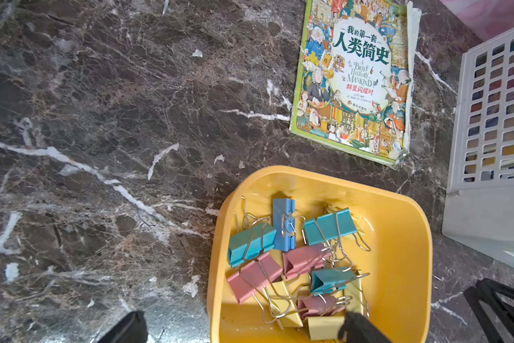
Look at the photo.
Q1. Sideways adjustment for the picture book located at (359, 36)?
A1. Right: 15.8 centimeters

Q2. Tell me the along-axis distance from the gripper's tips to the teal binder clip located at (250, 242).
A2. 11.4 centimeters

Q3. If the hand keeps moving straight where it points, how far until the fingertips are level with the picture book located at (359, 36)?
A3. 30.7 centimeters

